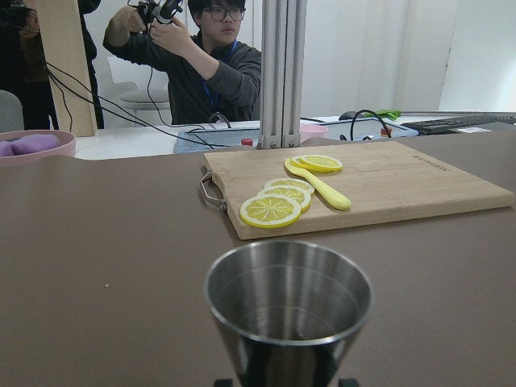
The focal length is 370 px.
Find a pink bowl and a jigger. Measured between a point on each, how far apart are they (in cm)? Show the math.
Pink bowl: at (67, 139), depth ≈ 74.5 cm
Jigger: at (291, 302), depth ≈ 13.6 cm
Gap in the image plane ≈ 42.0 cm
Depth gap = 74.5 − 13.6 = 60.9 cm
Straight-line distance = √(gap in the image plane² + depth gap²) = √(42.0² + 60.9²) = 74.0 cm
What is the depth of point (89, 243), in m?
0.35
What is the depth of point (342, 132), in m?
1.07
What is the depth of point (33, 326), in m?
0.25
